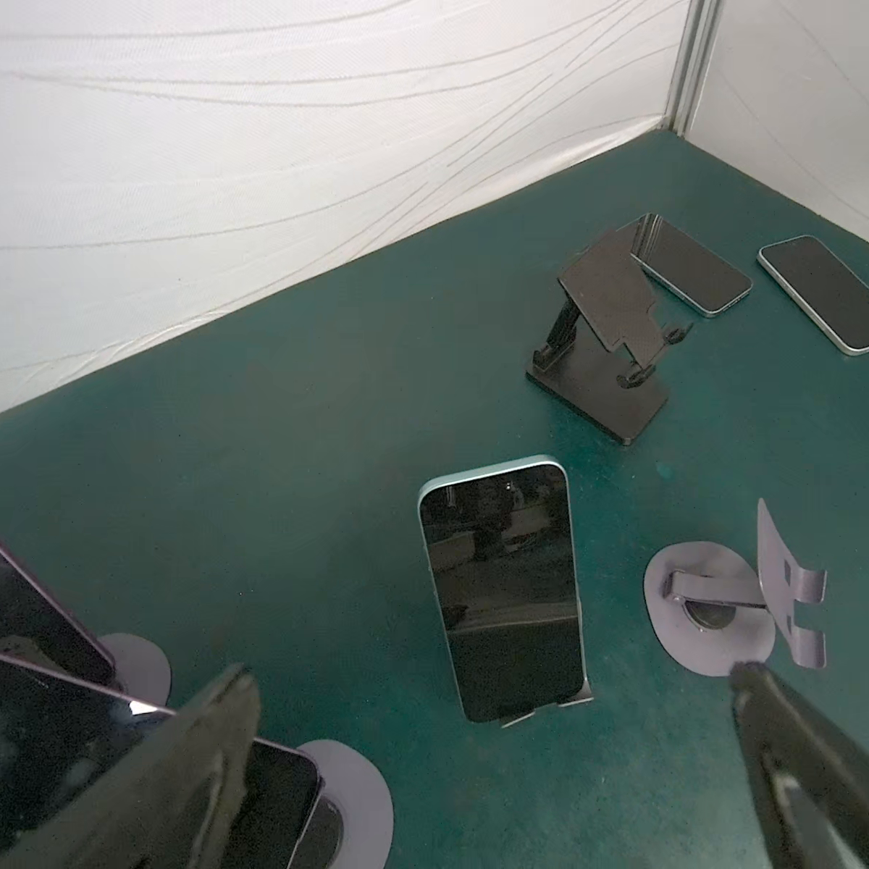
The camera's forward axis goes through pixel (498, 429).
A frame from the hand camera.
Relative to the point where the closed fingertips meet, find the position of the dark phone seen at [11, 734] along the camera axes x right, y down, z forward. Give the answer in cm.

(-17.3, 5.7, 8.2)

